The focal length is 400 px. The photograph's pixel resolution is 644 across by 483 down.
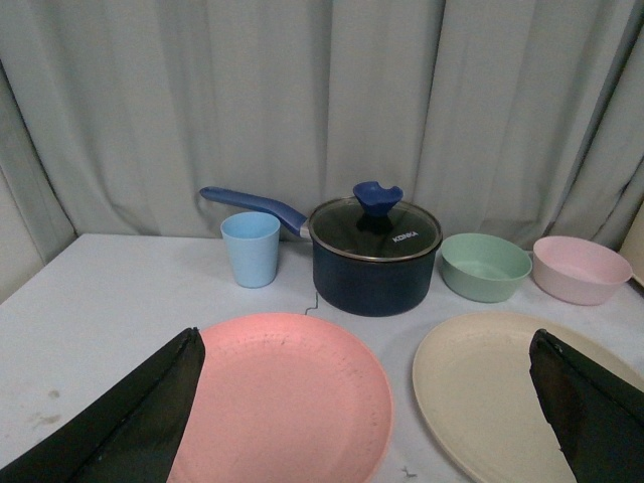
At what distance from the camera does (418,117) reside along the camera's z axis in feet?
1.686

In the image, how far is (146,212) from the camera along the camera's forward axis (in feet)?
2.065

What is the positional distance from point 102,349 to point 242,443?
21.5cm

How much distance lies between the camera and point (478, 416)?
0.372 metres

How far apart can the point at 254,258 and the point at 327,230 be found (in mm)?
101

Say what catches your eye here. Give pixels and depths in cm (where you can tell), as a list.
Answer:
- cream plate (494, 393)
- pink plate (287, 397): 39.1 cm

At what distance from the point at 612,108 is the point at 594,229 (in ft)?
0.627

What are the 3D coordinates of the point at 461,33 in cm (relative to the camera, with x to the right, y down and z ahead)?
(15.7, -24.1, 44.9)

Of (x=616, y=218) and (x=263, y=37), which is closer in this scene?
(x=263, y=37)

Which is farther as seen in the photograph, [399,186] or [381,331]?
[399,186]

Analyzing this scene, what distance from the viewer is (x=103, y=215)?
63.3 cm

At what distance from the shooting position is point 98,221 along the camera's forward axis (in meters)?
0.644

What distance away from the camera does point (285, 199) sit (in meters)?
0.593

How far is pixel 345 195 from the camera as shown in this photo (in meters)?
0.585

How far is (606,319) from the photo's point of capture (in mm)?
510

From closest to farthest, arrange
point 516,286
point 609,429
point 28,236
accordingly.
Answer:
1. point 609,429
2. point 516,286
3. point 28,236

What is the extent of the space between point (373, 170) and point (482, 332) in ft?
0.835

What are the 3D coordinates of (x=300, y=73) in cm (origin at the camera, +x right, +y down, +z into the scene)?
(-2.6, -21.2, 49.0)
